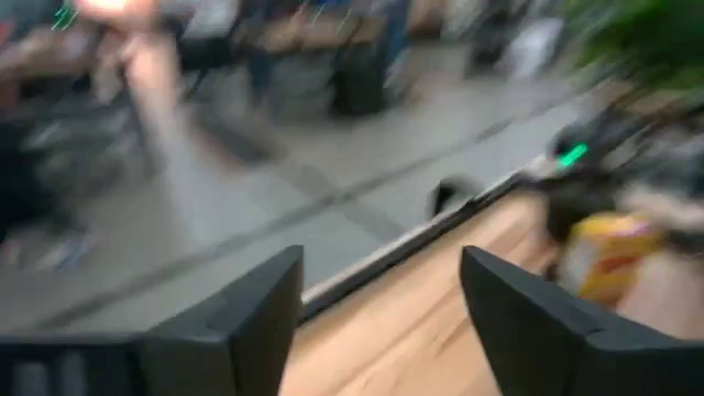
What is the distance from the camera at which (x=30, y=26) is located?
1989mm

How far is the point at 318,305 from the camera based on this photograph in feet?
1.58

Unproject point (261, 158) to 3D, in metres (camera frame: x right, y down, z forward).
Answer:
(-0.728, -0.329, 2.792)

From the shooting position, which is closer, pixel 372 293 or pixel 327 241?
pixel 372 293

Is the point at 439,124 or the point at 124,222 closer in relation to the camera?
the point at 124,222

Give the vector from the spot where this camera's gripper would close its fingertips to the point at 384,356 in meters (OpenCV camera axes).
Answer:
(0.026, 0.167, 0.313)

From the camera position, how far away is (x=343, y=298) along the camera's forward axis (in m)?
0.50

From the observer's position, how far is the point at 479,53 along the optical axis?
499.0cm

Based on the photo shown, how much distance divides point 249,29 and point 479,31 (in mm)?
3221

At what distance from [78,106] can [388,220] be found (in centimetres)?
208.4

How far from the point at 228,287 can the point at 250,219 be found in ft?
7.01

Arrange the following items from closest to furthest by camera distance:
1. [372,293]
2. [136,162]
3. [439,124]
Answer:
[372,293] → [136,162] → [439,124]

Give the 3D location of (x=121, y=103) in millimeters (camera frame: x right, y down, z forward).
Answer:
(-1591, -664, 2412)

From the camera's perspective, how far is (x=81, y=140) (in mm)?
2287

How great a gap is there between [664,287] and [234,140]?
302.8cm

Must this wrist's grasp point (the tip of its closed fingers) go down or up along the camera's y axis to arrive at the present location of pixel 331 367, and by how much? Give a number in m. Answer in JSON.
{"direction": "down", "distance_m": 0.174}

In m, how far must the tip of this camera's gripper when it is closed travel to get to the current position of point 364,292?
0.42

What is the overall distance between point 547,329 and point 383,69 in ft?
11.95

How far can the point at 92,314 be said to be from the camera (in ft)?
5.05

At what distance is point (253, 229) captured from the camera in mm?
2041

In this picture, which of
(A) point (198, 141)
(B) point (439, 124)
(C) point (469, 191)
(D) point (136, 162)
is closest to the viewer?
(C) point (469, 191)

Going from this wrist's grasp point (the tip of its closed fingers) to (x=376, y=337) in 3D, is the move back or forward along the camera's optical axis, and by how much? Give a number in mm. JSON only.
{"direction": "forward", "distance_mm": 338}

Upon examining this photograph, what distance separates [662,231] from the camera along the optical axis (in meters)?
0.61

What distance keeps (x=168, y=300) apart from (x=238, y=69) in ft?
8.30

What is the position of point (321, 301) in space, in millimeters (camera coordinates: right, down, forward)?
(-44, 138, 485)

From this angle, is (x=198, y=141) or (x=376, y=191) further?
(x=198, y=141)

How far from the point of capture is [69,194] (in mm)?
2239
